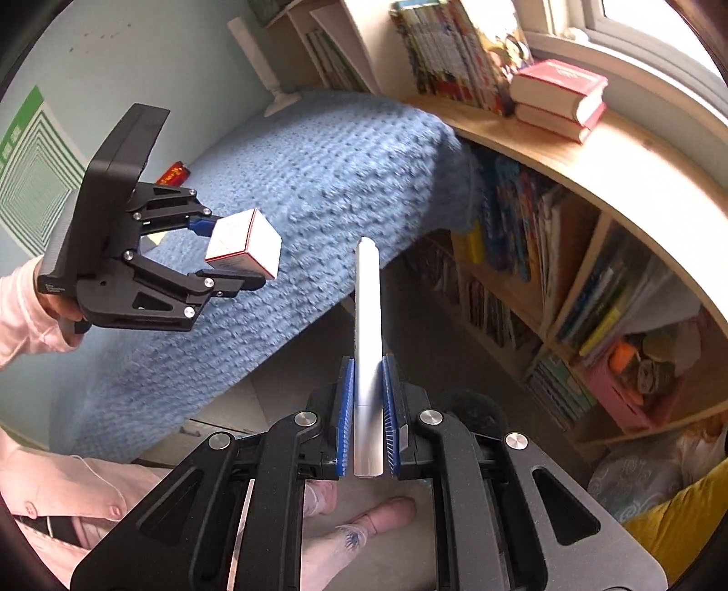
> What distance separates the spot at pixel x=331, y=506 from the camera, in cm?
72.7 cm
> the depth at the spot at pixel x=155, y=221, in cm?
16.3 cm
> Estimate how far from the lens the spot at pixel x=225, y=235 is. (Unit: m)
0.183 m
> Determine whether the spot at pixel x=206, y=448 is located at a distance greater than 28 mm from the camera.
yes
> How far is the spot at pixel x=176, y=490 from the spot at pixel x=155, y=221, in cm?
19.7 cm
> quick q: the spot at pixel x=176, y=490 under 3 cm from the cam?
no
